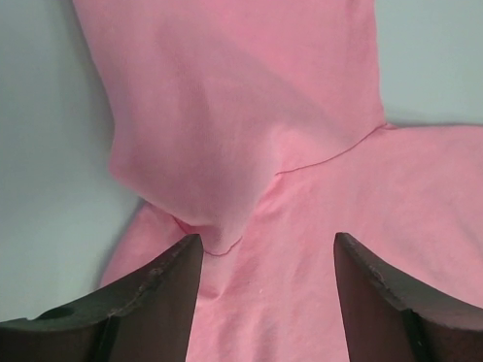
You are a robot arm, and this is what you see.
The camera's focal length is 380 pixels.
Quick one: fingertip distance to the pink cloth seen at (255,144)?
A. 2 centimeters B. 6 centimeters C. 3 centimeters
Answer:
B
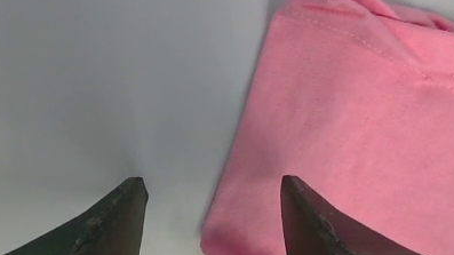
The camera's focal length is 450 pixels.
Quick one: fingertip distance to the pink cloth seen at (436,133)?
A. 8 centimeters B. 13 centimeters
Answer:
A
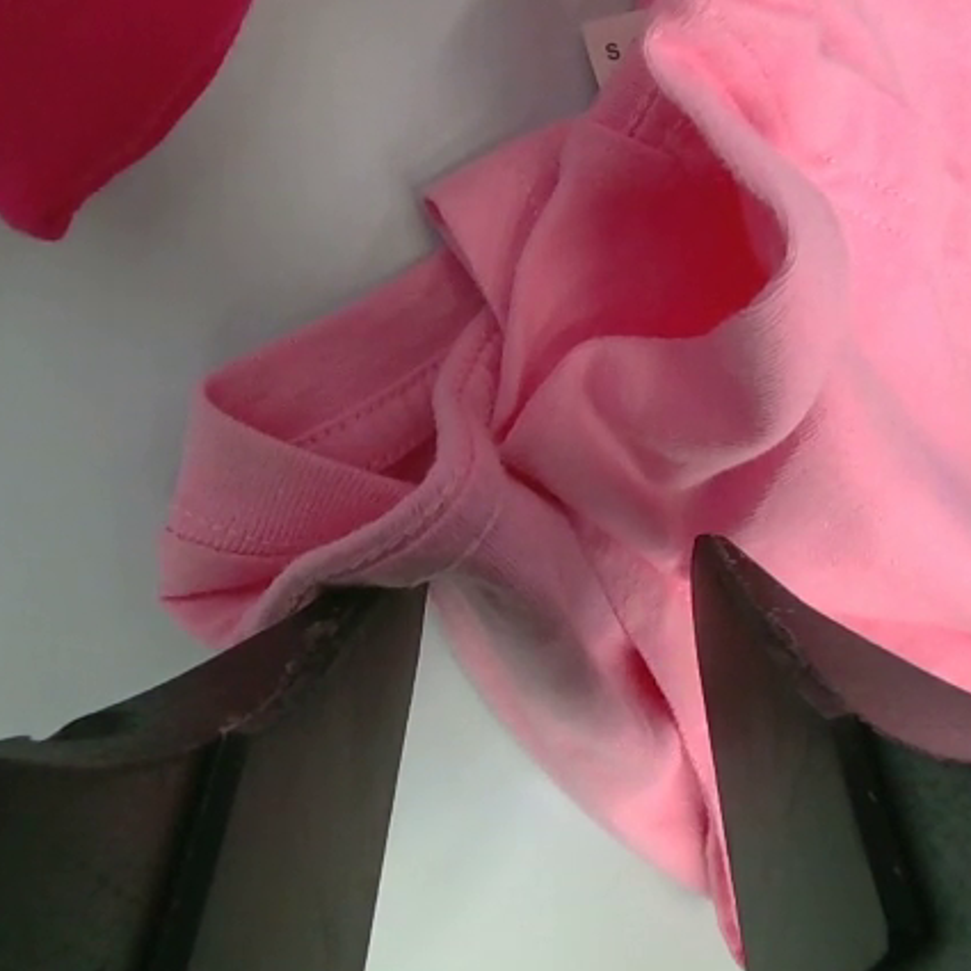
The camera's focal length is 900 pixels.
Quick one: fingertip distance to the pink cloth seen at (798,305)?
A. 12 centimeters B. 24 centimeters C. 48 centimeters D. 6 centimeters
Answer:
D
